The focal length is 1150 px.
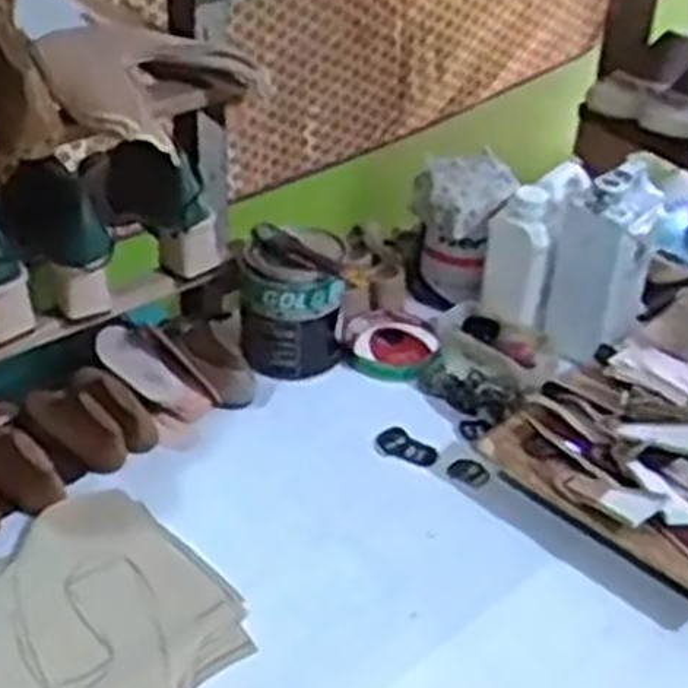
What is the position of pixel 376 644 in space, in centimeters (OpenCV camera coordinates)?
(2.5, 24.2, 94.1)

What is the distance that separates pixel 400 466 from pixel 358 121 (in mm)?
764

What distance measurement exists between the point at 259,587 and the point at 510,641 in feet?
0.69

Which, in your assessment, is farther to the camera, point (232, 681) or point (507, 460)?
point (507, 460)

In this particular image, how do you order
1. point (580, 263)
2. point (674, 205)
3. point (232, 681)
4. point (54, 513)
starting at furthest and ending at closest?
point (674, 205) > point (580, 263) > point (54, 513) > point (232, 681)

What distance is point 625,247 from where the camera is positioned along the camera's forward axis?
1.17 meters

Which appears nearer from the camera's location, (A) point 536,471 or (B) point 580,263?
(A) point 536,471

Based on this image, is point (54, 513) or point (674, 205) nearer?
point (54, 513)

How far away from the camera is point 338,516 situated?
3.471 ft

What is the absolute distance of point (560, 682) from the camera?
946mm

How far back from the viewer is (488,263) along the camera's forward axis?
4.157 feet

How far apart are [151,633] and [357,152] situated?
3.263 feet

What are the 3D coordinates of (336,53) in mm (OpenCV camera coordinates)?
(-10, -413, 1622)

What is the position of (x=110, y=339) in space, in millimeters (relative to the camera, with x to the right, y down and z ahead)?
(-248, -5, 1212)

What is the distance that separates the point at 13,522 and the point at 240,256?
13.89 inches

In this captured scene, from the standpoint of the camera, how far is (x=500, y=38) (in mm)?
1835

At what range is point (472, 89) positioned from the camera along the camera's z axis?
6.118 feet

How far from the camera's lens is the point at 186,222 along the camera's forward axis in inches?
44.41

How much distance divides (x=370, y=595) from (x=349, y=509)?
0.354 ft

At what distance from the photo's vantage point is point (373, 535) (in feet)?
3.42

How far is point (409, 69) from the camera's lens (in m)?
1.74

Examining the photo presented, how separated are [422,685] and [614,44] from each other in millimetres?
940

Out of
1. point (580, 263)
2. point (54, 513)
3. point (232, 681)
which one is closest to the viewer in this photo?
point (232, 681)
